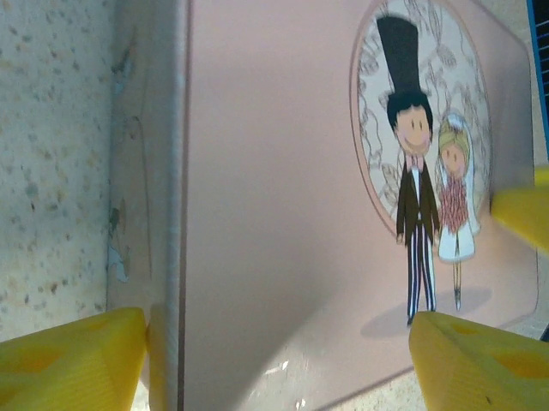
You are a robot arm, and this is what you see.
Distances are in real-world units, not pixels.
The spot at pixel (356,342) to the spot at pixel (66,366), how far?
roughly 0.077 m

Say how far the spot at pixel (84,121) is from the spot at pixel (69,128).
roughly 0.007 m

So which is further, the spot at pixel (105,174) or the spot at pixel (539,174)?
the spot at pixel (539,174)

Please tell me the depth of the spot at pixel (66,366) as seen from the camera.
roughly 0.062 m

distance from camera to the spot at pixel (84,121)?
roughly 0.139 m

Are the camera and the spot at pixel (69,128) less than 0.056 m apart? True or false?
false

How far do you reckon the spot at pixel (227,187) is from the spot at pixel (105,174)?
roughly 0.092 m

